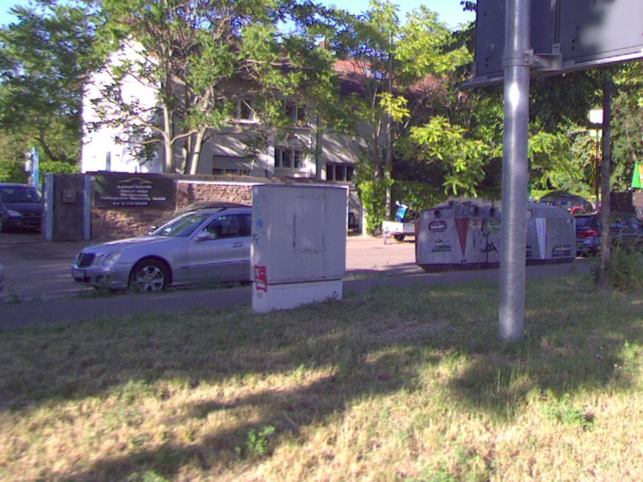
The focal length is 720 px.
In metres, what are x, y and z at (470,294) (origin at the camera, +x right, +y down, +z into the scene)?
(1.89, 0.64, 9.03)

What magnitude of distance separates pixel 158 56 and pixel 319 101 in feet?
27.5

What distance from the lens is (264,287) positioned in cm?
823

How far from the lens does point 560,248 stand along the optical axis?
1720 centimetres

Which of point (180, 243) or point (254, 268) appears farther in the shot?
point (180, 243)

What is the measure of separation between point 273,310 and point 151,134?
20.8m

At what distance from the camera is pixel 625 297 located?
30.4 ft

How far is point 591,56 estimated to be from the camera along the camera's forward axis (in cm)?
609

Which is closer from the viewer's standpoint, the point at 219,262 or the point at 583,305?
the point at 583,305

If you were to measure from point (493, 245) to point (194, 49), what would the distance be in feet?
53.6

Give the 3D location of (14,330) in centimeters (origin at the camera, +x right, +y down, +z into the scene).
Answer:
(-283, 79, 688)

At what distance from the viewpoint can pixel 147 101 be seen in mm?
31914

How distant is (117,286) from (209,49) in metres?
13.1

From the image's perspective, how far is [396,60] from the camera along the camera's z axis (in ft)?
116

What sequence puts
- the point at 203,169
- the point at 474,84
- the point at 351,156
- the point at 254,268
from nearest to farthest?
the point at 474,84 → the point at 254,268 → the point at 203,169 → the point at 351,156

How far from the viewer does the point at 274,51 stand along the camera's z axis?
24.6 meters

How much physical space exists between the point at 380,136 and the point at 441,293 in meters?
30.3

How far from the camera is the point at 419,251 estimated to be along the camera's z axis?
16379mm

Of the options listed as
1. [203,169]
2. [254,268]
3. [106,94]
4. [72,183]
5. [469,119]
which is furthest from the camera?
[469,119]

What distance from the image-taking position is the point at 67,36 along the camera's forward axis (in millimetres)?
24051

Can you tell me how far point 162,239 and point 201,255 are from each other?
71 cm

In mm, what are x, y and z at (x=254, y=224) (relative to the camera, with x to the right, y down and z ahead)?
(-758, -192, 8290)

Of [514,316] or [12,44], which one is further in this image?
[12,44]
